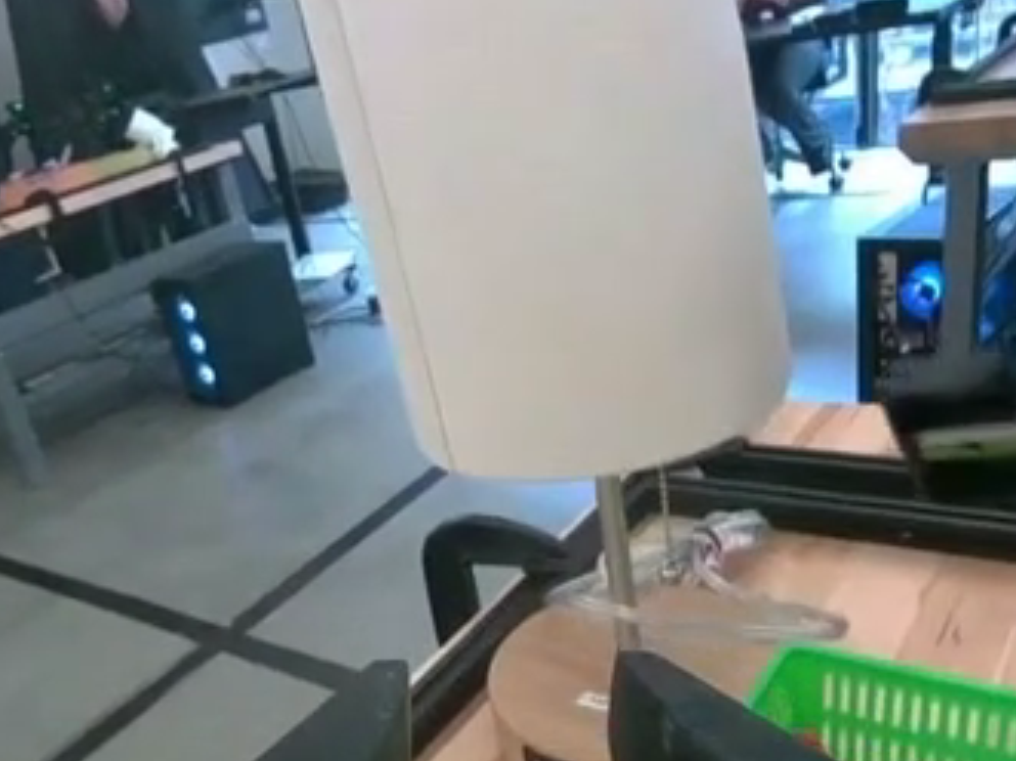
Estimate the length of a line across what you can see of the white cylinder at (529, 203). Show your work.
True size: about 13.6 cm
Opposite edges: (367, 231), (758, 166)
Apparent size = sqrt((758 - 367)^2 + (231 - 166)^2) = 396 px
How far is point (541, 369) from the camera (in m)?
0.346
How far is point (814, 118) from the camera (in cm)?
356.7
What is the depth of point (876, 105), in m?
3.825
